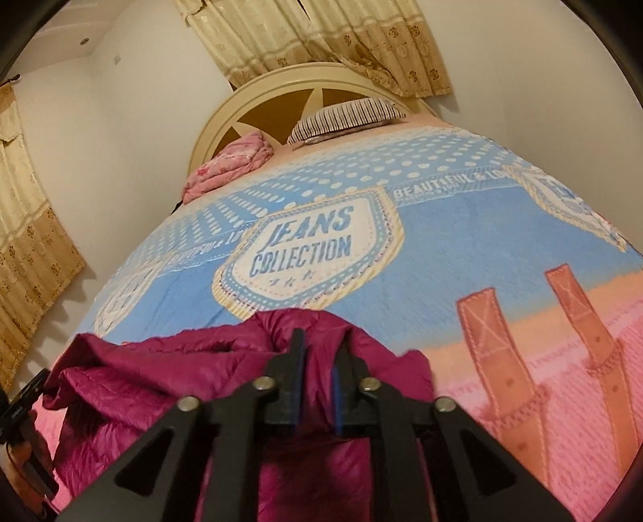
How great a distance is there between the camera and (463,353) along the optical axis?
178mm

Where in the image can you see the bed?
(523, 402)

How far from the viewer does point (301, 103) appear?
1.293 meters

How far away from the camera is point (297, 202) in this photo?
0.568 meters

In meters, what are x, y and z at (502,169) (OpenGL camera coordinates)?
(0.412, 0.231, -0.387)

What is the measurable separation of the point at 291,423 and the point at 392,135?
102.3 centimetres

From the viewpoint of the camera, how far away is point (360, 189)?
1.674ft

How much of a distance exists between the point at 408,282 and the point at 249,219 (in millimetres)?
456

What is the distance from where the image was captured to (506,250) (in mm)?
235

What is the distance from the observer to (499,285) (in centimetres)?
20.8

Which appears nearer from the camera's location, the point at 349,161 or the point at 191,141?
the point at 349,161

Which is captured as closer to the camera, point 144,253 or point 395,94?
point 144,253

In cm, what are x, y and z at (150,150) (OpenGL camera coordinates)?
(-143.8, 108.5, -159.7)

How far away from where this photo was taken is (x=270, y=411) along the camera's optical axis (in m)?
0.066

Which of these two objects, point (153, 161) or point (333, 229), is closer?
point (333, 229)

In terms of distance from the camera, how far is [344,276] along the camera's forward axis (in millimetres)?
316

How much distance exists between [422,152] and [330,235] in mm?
427

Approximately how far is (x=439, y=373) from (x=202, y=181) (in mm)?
1443
